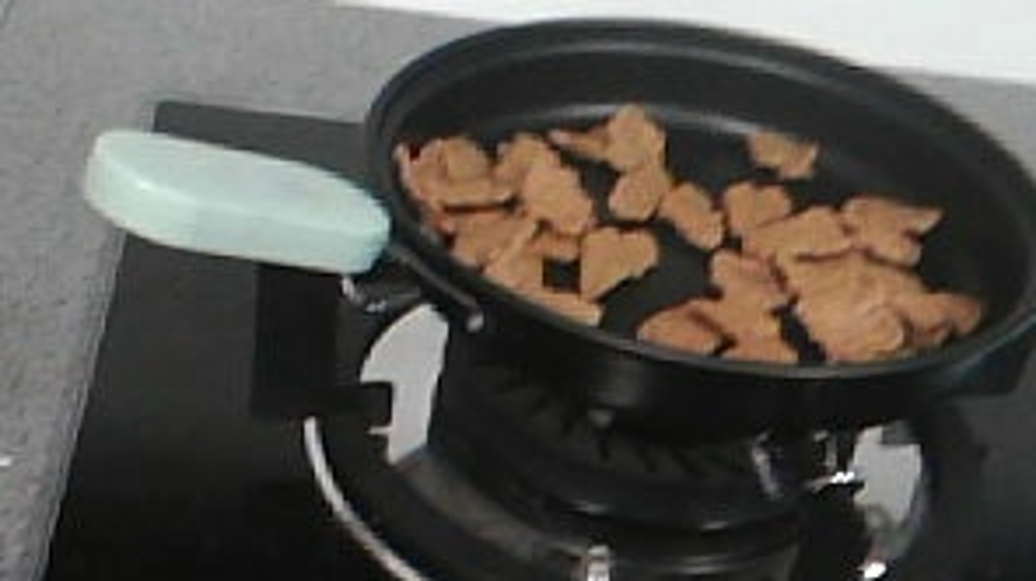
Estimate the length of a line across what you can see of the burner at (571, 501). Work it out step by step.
Physical size ≈ 16.4 cm
Edges: (308, 450), (950, 575)
Apparent size = sqrt((950 - 308)^2 + (575 - 450)^2) = 654 px
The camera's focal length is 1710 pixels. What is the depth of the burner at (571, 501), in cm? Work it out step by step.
Depth = focal length * physical size / apparent size = 1710 * 16.4 / 654 = 42.9 cm
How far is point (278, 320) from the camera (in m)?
0.412
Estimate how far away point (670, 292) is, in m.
0.404
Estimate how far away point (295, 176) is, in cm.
34.3
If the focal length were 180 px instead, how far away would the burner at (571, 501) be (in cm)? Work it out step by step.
Depth = focal length * physical size / apparent size = 180 * 16.4 / 654 = 4.5 cm
